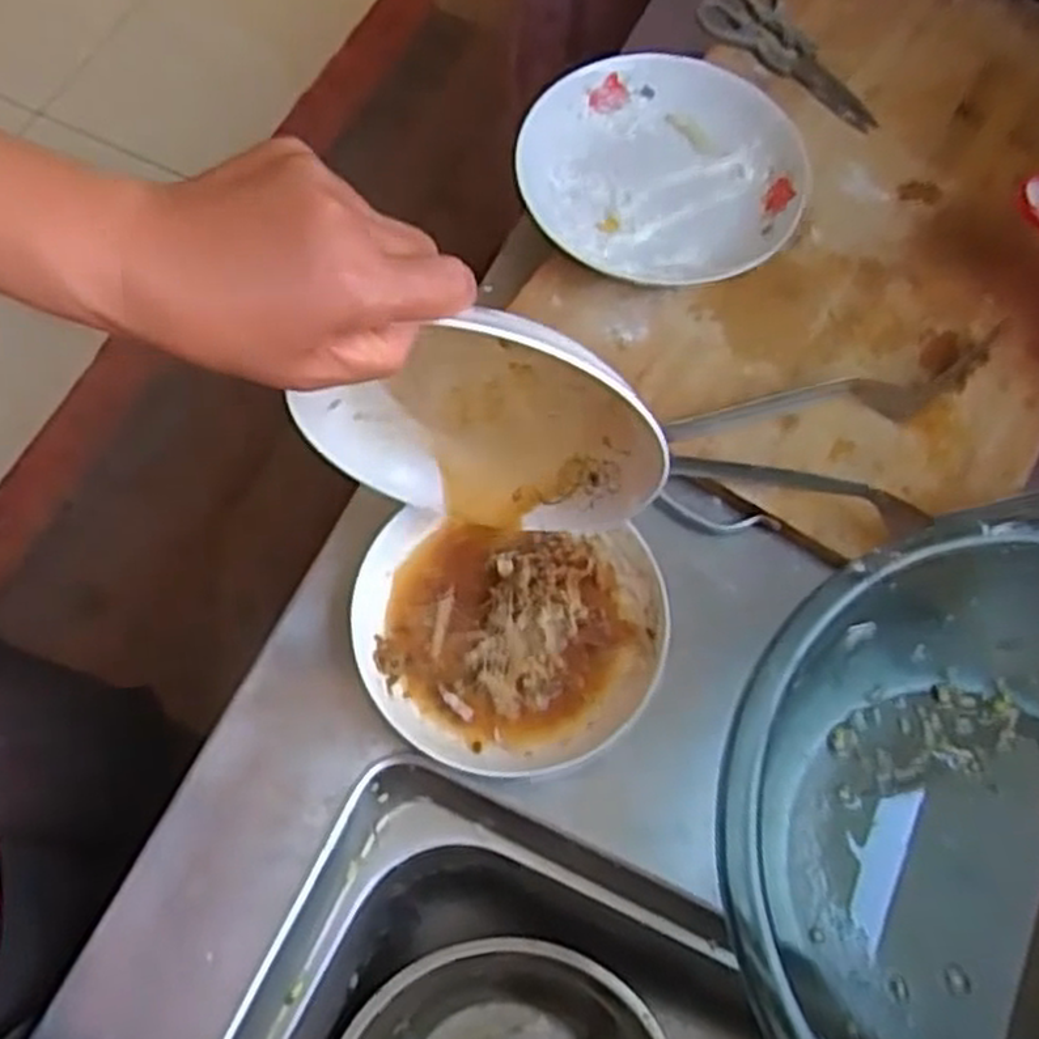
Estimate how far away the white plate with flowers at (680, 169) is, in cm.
65.7
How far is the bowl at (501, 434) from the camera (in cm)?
46.0
